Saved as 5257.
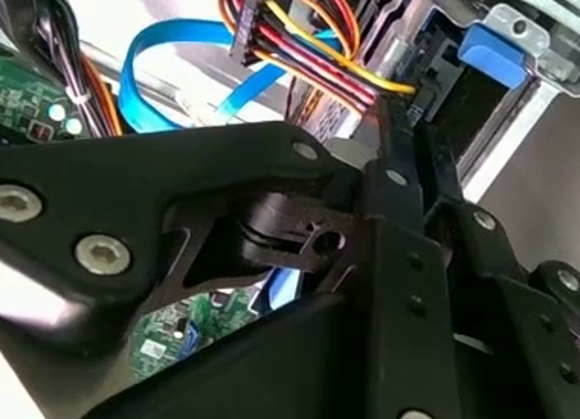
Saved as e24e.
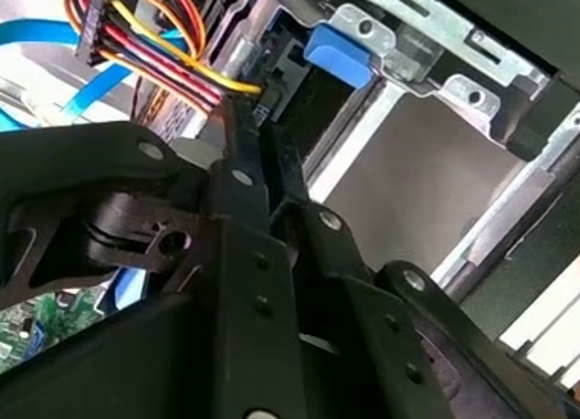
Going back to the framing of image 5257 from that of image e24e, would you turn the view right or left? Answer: left
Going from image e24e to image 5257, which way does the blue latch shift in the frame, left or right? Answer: right
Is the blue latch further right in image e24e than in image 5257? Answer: no
